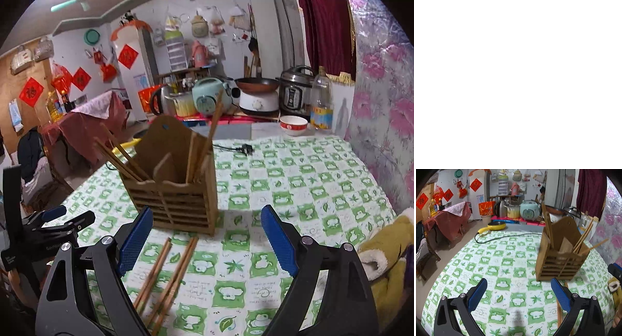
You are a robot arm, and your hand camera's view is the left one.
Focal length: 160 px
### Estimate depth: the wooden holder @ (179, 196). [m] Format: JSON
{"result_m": 0.225}

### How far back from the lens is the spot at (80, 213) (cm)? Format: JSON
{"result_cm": 32.9}

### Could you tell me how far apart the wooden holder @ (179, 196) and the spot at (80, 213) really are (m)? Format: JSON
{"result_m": 0.343}

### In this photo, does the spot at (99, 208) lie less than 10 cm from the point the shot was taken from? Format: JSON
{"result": false}

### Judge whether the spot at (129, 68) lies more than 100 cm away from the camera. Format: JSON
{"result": true}

